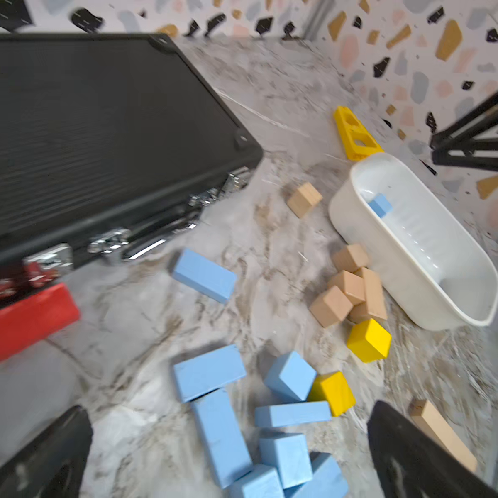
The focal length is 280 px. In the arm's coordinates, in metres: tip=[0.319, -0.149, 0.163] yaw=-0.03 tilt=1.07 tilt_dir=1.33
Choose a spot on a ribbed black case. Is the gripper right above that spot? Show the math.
Ribbed black case: pixel (44, 139)
Spot straight below the gripper: (157, 433)
Offset right in the picture ≈ -0.124 m
Offset up in the picture ≈ 0.184 m
Picture right, in the arm's axes = (cos(yaw), sin(yaw)) = (cos(-0.03), sin(-0.03)) = (1.000, -0.030)
Picture up, in the arm's axes = (-sin(yaw), cos(yaw)) = (0.030, 1.000)
Move = offset right × picture right + offset up × picture up = -0.124 × (1.000, -0.030) + 0.184 × (0.030, 1.000) = (-0.118, 0.188) m
New position = tip + move = (0.319, -0.149) + (-0.118, 0.188) = (0.201, 0.039) m
Length of the move = √((-0.118)² + 0.188²) = 0.222 m
Lined up (within 0.02 m)? 0.222 ≥ 0.02, so no
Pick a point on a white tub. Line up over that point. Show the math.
White tub: pixel (434, 298)
Spot straight below the gripper: (157, 433)
Offset right in the picture ≈ 0.302 m
Offset up in the picture ≈ 0.134 m
Picture right, in the arm's axes = (cos(yaw), sin(yaw)) = (cos(-0.03), sin(-0.03)) = (1.000, -0.030)
Picture up, in the arm's axes = (-sin(yaw), cos(yaw)) = (0.030, 1.000)
Move = offset right × picture right + offset up × picture up = 0.302 × (1.000, -0.030) + 0.134 × (0.030, 1.000) = (0.306, 0.125) m
New position = tip + move = (0.319, -0.149) + (0.306, 0.125) = (0.625, -0.024) m
Length of the move = √(0.306² + 0.125²) = 0.331 m
Lined up before the move (within 0.02 m)? 0.331 ≥ 0.02, so no
